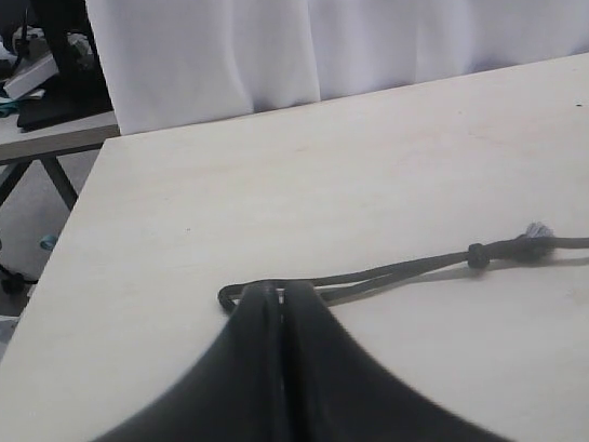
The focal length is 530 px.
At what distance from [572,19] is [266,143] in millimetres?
401

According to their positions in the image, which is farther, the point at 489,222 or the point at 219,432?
the point at 489,222

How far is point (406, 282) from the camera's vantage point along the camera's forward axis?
15.27 inches

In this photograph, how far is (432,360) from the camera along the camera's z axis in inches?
13.05

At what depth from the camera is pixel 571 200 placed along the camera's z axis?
0.44 meters

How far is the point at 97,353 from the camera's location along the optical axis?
0.38m

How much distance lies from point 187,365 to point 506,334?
0.20m

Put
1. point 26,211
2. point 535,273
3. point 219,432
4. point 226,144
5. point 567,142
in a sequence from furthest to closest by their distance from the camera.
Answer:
point 26,211
point 226,144
point 567,142
point 535,273
point 219,432

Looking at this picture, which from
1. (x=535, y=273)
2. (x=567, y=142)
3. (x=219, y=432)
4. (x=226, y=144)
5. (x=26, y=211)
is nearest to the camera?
(x=219, y=432)

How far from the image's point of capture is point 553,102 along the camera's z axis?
0.58m

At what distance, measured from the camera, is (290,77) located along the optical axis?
2.109 ft

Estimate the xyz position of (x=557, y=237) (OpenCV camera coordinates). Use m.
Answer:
(0.194, 0.012, 0.405)

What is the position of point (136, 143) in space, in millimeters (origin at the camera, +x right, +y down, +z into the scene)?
(-196, -97, 653)

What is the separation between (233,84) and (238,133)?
63 millimetres

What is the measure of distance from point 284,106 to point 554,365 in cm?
45.1

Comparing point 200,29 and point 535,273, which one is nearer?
point 535,273

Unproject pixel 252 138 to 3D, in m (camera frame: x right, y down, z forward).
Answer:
(-0.049, -0.096, 0.617)

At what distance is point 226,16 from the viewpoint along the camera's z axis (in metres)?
0.59

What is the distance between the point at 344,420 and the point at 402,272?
340 millimetres

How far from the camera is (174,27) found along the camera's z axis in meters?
0.59

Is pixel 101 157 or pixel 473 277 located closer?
pixel 473 277

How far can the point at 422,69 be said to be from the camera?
0.67 m

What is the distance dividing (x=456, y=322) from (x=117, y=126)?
0.51 meters
